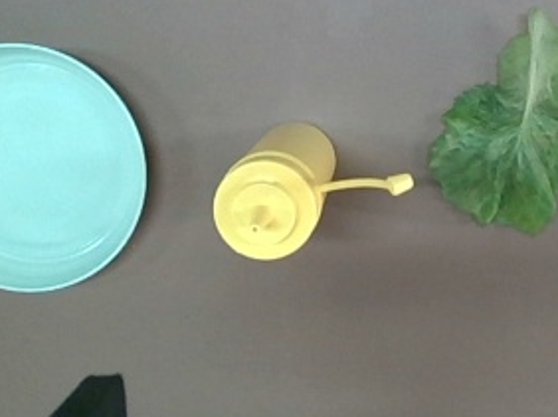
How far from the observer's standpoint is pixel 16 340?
70.4 centimetres

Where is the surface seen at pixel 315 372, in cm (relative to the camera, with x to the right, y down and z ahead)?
(3.3, 13.6, 66.3)

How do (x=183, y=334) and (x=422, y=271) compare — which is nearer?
(x=422, y=271)

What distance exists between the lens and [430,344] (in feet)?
2.099

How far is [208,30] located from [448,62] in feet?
0.624

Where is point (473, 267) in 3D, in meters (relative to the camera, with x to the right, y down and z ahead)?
(0.159, 0.049, 0.617)

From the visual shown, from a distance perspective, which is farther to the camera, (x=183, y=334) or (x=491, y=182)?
(x=183, y=334)

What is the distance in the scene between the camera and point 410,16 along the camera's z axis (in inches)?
22.75

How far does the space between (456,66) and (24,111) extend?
345 mm

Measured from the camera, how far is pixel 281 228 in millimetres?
461

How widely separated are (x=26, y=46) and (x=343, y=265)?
0.984ft

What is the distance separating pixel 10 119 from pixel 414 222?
33.3 centimetres

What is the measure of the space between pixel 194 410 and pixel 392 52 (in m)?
0.346

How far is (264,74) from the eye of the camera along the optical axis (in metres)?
0.609

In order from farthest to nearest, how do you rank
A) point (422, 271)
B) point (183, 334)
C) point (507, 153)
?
point (183, 334), point (422, 271), point (507, 153)

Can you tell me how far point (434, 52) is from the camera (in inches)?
22.88

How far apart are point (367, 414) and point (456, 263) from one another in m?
0.151

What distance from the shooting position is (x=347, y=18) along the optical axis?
1.926ft

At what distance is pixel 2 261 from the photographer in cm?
67.3

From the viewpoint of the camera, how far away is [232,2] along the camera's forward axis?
600 mm

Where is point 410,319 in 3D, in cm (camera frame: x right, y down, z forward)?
(11.0, 9.1, 63.7)

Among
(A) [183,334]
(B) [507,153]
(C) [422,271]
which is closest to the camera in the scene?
(B) [507,153]
